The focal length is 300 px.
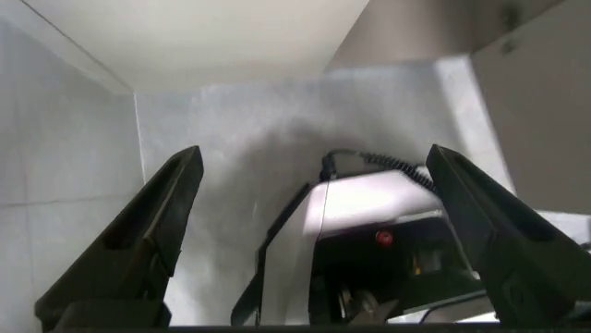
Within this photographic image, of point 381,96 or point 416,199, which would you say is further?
point 381,96

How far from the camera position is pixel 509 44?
67.7cm

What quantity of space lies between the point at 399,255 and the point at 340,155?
311 millimetres

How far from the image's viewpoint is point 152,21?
40.6 cm

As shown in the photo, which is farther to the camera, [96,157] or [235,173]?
[235,173]

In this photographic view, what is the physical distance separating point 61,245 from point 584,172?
0.920 metres

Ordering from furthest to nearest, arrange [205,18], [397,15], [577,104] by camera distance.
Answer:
1. [577,104]
2. [397,15]
3. [205,18]

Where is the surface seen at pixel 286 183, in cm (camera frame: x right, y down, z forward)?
(-1.9, 3.5, 77.6)

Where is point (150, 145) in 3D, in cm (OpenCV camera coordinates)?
(-34.4, -5.8, 71.9)

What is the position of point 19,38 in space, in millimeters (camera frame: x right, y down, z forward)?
(-321, -154, 351)

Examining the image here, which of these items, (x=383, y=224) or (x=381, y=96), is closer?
(x=383, y=224)

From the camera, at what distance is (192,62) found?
549 millimetres

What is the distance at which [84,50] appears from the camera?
445mm

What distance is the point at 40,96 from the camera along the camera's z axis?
0.385 meters

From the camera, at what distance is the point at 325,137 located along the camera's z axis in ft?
2.589

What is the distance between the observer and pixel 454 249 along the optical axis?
0.565 meters

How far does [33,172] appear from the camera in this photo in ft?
1.208

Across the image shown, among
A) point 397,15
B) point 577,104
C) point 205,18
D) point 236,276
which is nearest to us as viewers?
point 205,18

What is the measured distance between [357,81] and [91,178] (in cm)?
63.9

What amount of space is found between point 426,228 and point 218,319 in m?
0.545

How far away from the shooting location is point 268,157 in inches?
30.15

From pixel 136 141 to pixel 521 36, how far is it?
0.895 meters

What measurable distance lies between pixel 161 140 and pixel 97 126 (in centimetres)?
18.6
